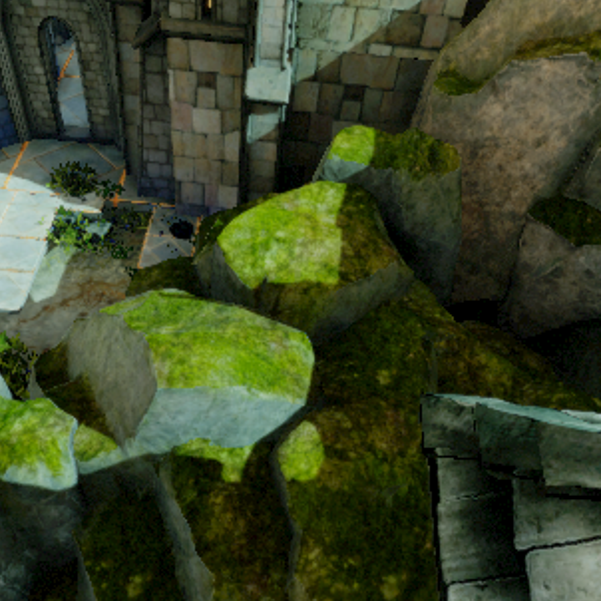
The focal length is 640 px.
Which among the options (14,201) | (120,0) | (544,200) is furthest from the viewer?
(14,201)

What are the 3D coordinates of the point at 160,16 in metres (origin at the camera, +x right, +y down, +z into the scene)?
(-2.78, -5.30, 13.45)

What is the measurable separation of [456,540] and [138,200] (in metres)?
14.5

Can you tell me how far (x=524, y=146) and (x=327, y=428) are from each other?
6034 millimetres

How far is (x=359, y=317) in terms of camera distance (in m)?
9.20

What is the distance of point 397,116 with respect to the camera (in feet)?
46.4

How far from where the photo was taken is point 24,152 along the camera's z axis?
55.8 feet

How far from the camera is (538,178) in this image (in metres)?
10.9

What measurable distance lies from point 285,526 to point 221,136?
983 cm

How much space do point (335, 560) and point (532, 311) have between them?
21.9 ft

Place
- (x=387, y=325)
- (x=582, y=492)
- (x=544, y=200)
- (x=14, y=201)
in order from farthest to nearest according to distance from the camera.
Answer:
1. (x=14, y=201)
2. (x=544, y=200)
3. (x=387, y=325)
4. (x=582, y=492)

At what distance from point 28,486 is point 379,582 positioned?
4.14m

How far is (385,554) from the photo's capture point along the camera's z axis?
6622mm

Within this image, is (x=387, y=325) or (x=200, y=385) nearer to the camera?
(x=200, y=385)

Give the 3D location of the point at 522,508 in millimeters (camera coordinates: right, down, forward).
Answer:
(982, 935, 2784)

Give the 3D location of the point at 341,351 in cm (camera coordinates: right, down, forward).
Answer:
(54, 75, 882)

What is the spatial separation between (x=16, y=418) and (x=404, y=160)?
6646 mm

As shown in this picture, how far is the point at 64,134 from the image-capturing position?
688 inches

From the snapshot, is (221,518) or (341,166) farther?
(341,166)

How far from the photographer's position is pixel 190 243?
49.9 ft

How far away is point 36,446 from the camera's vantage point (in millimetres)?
7018

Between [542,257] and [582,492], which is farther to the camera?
[542,257]

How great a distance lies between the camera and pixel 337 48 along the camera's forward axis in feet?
43.6
